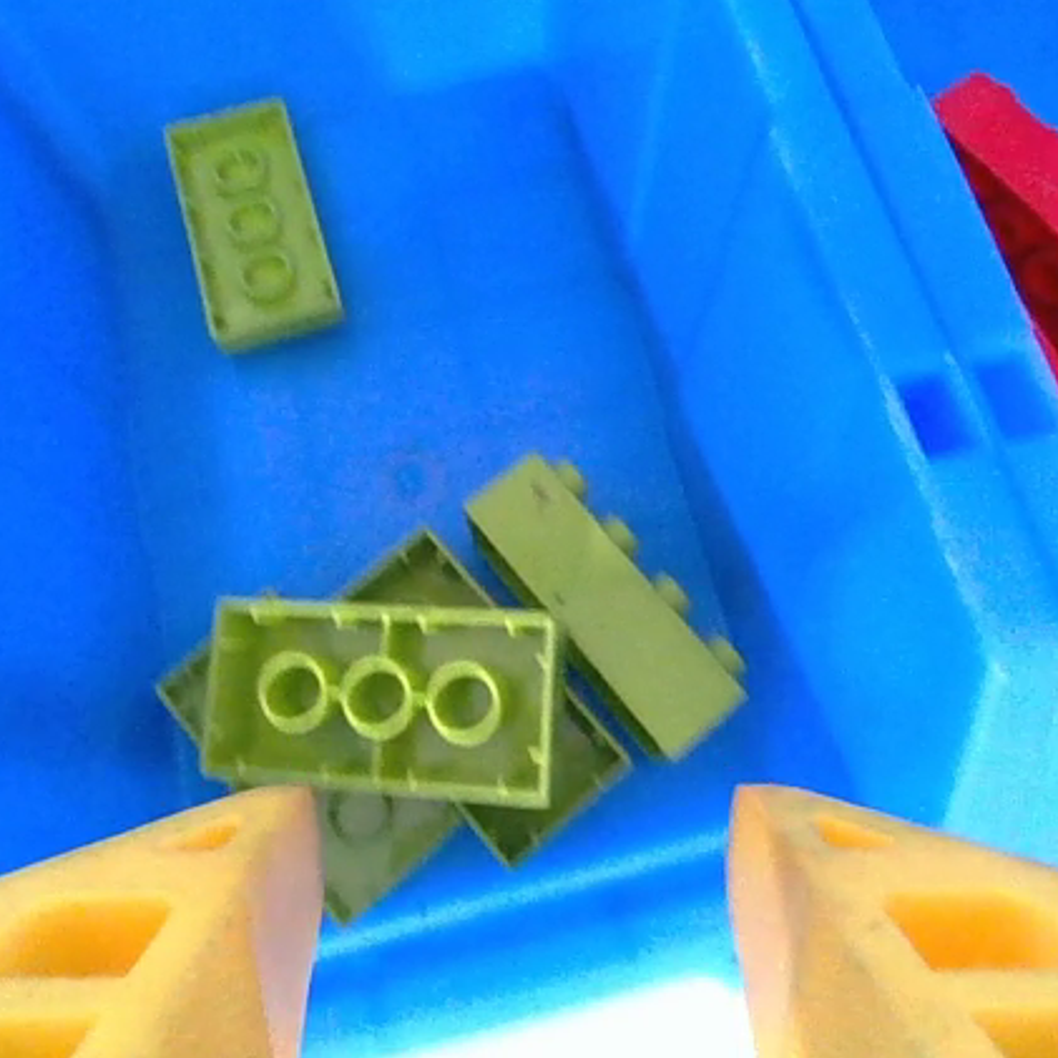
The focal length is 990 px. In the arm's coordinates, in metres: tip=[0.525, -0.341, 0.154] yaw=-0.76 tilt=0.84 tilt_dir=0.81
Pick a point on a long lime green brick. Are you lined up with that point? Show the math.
Long lime green brick: pixel (669, 684)
Spot straight below the gripper: (518, 857)
Error right in the image ≈ 0.028 m
Error up in the image ≈ 0.030 m
Image right, in the arm's axes = (cos(yaw), sin(yaw)) = (cos(-0.76), sin(-0.76)) = (0.725, -0.689)
Image up, in the arm's axes = (-sin(yaw), cos(yaw)) = (0.689, 0.725)
Move = error right × image right + error up × image up = 0.028 × (0.725, -0.689) + 0.030 × (0.689, 0.725) = (0.041, 0.002) m
New position = tip + move = (0.525, -0.341) + (0.041, 0.002) = (0.566, -0.339) m
Length of the move = √(0.041² + 0.002²) = 0.041 m
Lined up (within 0.02 m)? 0.041 ≥ 0.02, so no
